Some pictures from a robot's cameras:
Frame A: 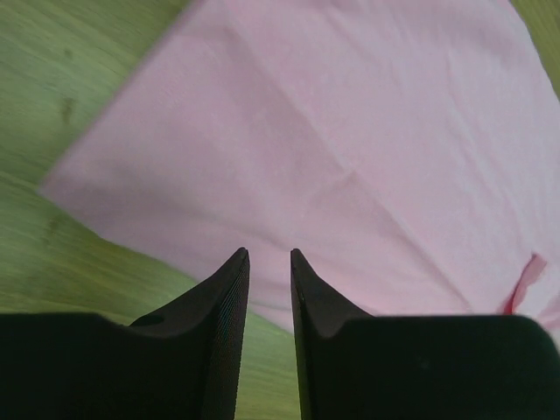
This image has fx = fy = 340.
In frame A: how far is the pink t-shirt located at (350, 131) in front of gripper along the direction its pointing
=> about 11.4 centimeters
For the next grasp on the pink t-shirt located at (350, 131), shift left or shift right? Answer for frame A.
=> right
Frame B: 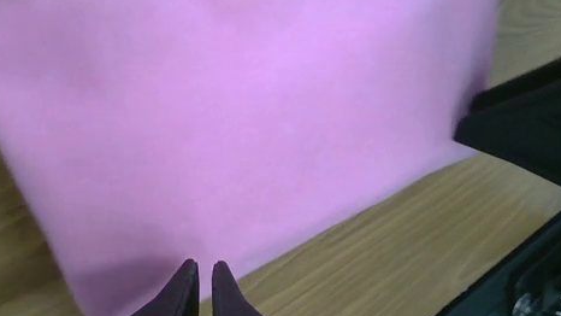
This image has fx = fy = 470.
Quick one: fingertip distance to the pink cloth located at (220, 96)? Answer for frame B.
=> about 6.1 centimeters
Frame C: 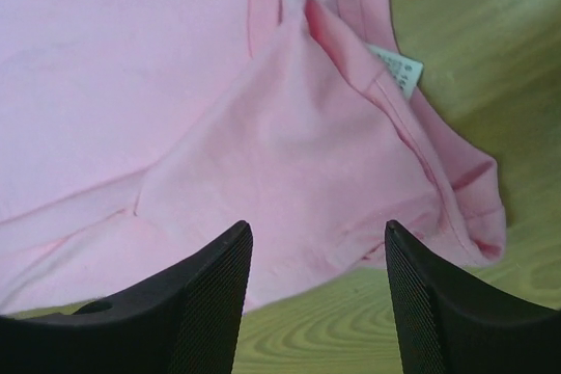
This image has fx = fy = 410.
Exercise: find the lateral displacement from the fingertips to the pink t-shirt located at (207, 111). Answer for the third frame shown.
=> left 7.1 centimeters
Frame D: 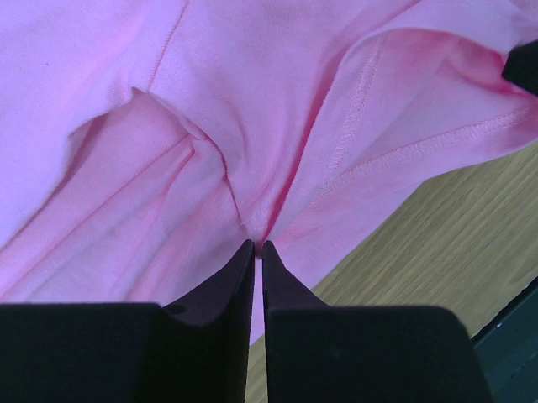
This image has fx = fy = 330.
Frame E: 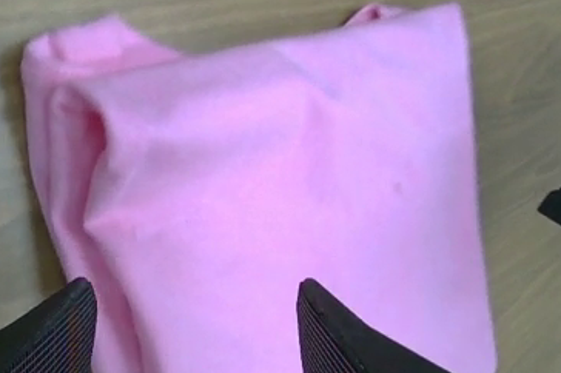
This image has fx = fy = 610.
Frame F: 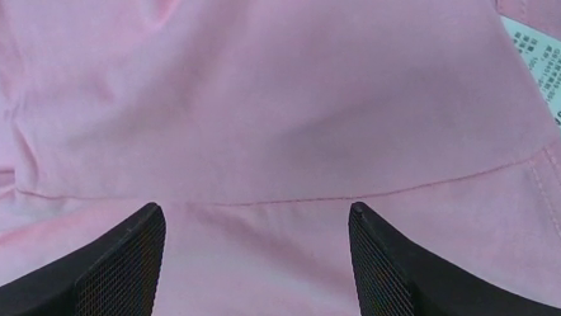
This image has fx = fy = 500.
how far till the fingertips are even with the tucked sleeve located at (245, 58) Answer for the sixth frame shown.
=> about 7.0 centimeters
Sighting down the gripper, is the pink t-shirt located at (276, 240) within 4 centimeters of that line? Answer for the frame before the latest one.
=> no
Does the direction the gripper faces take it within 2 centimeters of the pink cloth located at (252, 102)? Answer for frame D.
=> no
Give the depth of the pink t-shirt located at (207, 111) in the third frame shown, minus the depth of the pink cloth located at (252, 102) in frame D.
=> 11.8 centimeters
